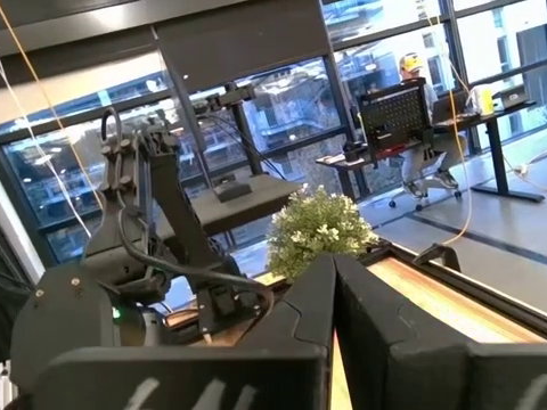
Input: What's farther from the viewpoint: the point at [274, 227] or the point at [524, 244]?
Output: point at [524, 244]
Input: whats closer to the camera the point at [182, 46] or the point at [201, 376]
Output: point at [201, 376]
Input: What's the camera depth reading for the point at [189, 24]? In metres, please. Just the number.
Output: 3.36
